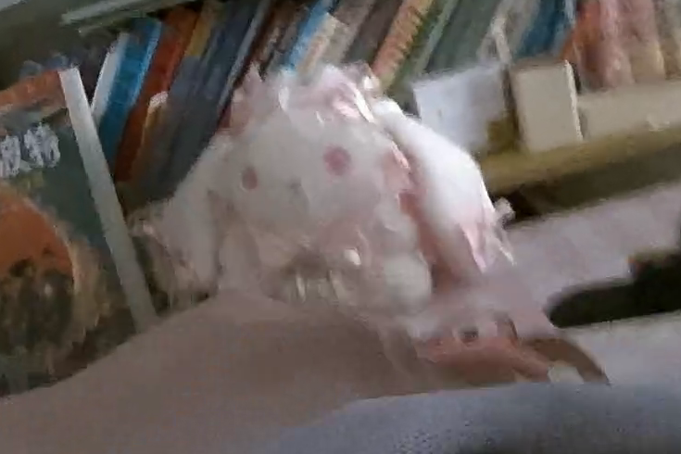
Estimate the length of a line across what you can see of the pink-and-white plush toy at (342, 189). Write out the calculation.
Real span ≈ 21.8 cm
Edge pixels: (190, 171), (493, 207)
Apparent span = √((493 - 190)² + (207 - 171)²) = 305 px
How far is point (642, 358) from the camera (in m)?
0.38
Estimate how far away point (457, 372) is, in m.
0.41
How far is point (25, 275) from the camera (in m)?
0.48
